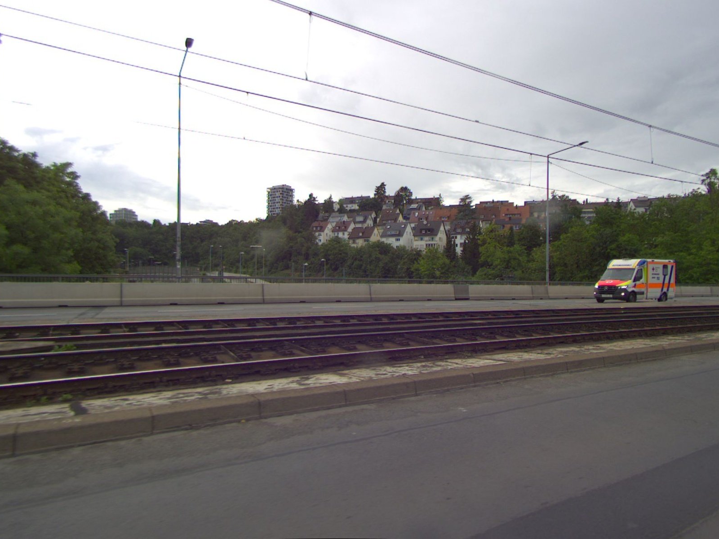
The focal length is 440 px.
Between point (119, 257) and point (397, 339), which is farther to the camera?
point (119, 257)

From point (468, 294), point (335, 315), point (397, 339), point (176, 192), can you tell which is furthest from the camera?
point (468, 294)

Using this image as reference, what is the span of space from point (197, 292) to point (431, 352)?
13.6 m

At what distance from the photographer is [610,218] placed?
73916mm

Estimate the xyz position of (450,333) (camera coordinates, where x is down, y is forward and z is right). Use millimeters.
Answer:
(1477, 10746, 2186)

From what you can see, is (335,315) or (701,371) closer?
(701,371)

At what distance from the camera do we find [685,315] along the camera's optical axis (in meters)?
17.0

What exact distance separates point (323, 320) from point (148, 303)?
879 centimetres

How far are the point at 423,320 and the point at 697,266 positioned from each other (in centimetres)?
6042

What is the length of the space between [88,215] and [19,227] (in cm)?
1039

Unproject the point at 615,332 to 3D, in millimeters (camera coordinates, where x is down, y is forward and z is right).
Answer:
(1571, 11874, 6647)

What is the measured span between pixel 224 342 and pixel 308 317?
526 cm

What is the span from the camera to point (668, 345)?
29.3ft

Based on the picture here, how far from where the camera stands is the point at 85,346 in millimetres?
7379

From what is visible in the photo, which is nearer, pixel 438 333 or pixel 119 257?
pixel 438 333

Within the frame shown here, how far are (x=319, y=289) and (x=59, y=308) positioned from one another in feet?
36.9

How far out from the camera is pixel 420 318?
13.3 metres

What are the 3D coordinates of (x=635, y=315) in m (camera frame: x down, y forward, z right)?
(1.65, 16.92, 10.18)

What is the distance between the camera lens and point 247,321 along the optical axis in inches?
472

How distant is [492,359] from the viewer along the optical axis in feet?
25.0

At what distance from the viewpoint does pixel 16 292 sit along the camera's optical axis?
51.4ft

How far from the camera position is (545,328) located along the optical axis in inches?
489

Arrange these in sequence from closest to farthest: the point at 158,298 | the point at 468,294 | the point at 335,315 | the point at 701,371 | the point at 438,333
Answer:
the point at 701,371
the point at 438,333
the point at 335,315
the point at 158,298
the point at 468,294
